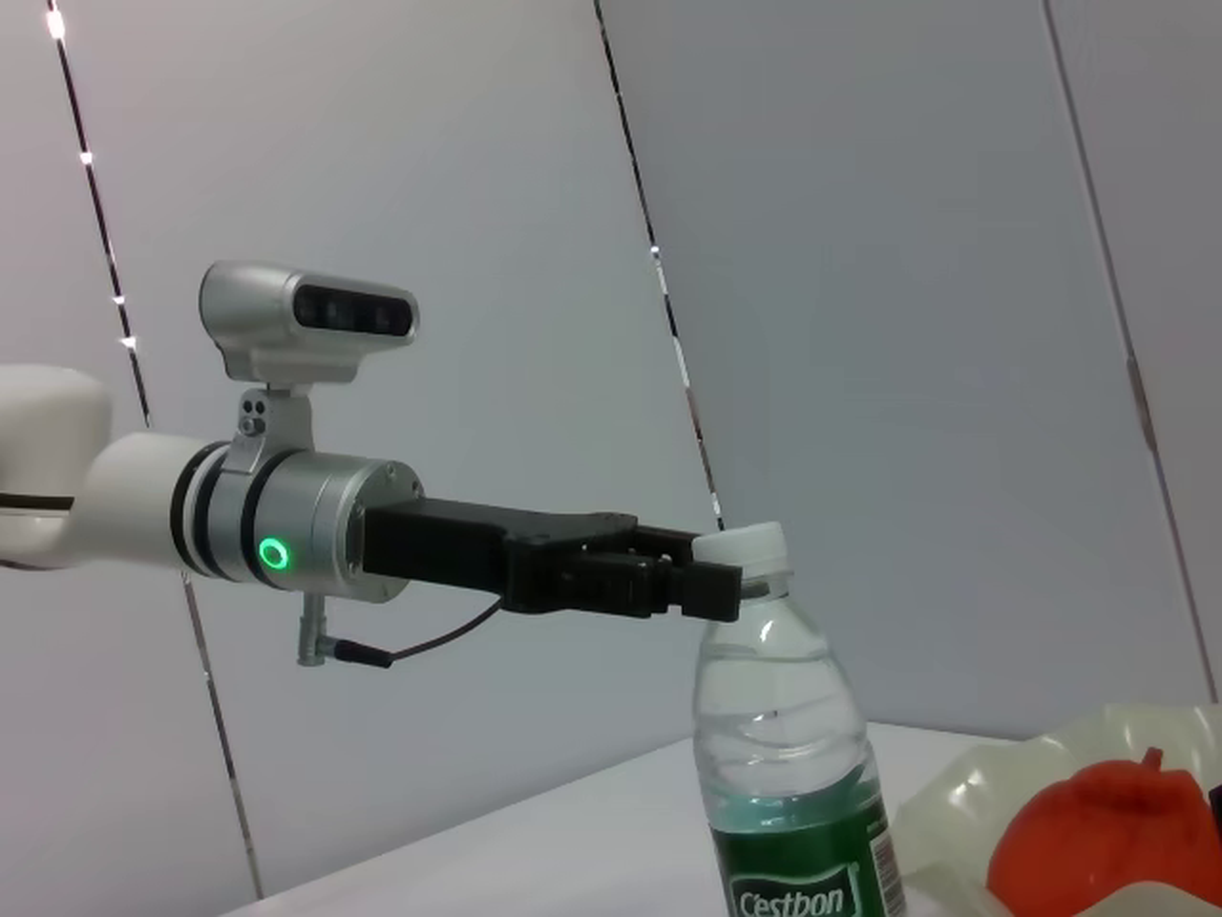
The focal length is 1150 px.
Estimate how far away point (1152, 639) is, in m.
0.612
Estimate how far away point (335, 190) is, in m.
0.835
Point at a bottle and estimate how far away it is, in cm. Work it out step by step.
Position in the image: (787, 768)
Edges: (696, 749), (860, 713)
Span in pixels = √((860 - 696)² + (749 - 713)²) = 168 px
Real span ≈ 5.4 cm
Distance = focal length × real span / span in pixels = 1150 × 5.4 / 168 = 37.0 cm
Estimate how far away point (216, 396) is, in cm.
79.3
